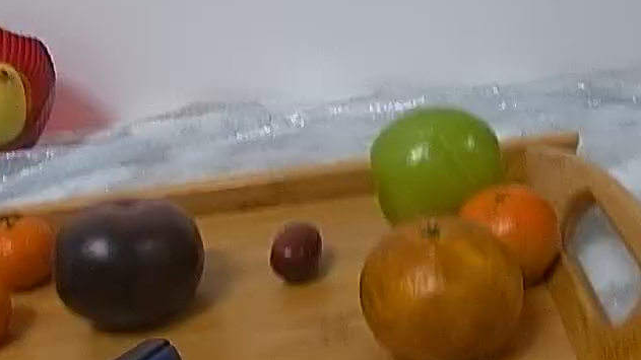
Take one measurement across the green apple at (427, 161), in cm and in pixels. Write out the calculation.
Real size ~ 5.4 cm
Edge pixels: (373, 175), (498, 144)
Apparent size = sqrt((498 - 373)**2 + (175 - 144)**2) = 129 px
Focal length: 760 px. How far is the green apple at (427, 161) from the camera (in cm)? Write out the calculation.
Depth = focal length * real size / apparent size = 760 * 5.4 / 129 = 31.8 cm
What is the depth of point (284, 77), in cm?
73.2
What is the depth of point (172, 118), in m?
0.684
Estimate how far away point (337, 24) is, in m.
0.715
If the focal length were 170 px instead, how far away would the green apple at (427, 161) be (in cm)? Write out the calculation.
Depth = focal length * real size / apparent size = 170 * 5.4 / 129 = 7.1 cm
